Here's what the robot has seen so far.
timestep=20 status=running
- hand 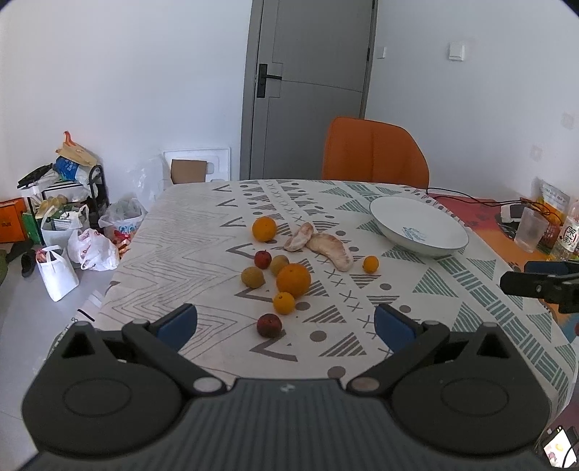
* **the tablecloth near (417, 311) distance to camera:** 315 mm.
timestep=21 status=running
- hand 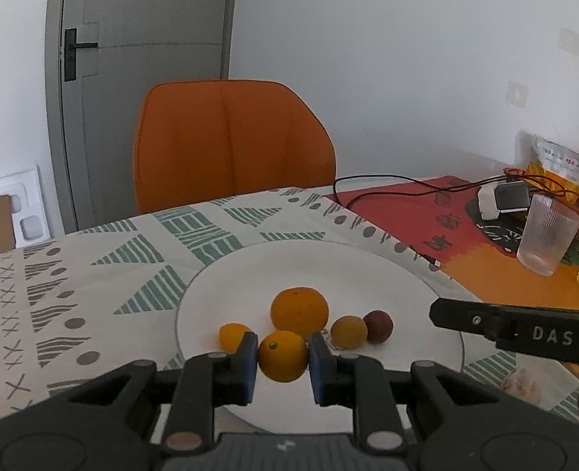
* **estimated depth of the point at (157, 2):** 1201 mm.
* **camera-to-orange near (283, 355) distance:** 127 mm.
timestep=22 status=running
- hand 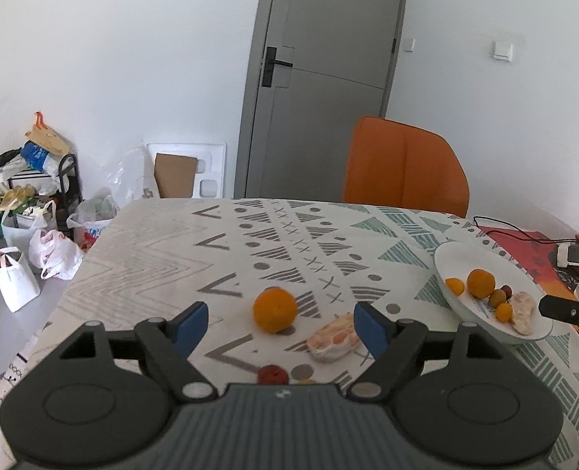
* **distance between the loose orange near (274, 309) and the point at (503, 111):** 1197 mm.
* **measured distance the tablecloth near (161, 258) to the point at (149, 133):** 1415 mm.
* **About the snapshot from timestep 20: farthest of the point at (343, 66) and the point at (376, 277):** The point at (343, 66).
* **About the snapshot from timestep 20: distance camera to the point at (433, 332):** 82 mm.
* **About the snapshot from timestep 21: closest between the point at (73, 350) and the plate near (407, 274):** The point at (73, 350).
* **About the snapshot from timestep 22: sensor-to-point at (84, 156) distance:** 1355 mm.
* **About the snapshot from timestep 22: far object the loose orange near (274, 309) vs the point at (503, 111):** The point at (503, 111).
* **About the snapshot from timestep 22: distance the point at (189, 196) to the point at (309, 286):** 1463 mm.
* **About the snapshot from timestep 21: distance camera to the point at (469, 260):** 418 mm.
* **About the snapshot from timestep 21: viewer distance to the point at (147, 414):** 74 mm.
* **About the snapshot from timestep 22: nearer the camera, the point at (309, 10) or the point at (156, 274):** The point at (156, 274).
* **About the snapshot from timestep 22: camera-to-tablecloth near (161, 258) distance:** 310 mm.
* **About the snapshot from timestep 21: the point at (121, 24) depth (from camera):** 1158 mm.
